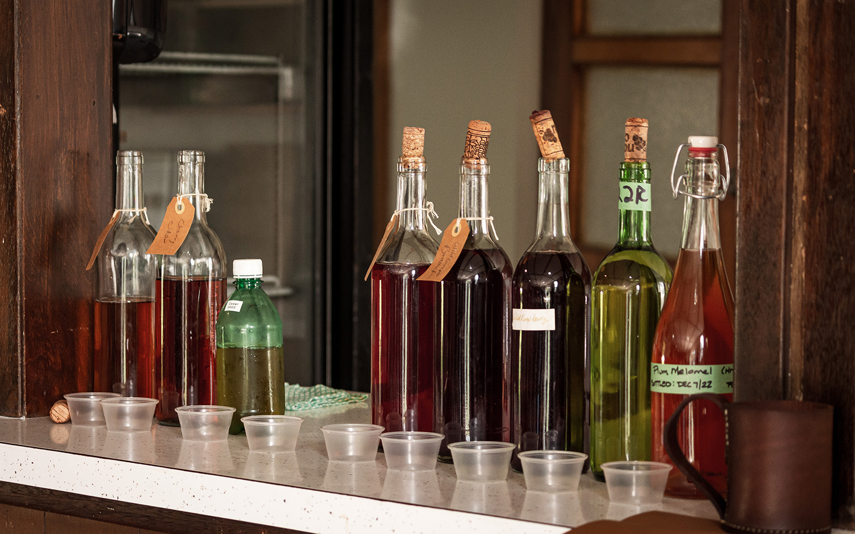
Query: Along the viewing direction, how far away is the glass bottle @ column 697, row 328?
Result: The glass bottle @ column 697, row 328 is at a depth of 1.30 metres.
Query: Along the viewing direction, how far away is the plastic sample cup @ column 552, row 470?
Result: The plastic sample cup @ column 552, row 470 is at a depth of 1.29 metres.
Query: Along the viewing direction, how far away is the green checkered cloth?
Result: The green checkered cloth is at a depth of 1.83 metres.
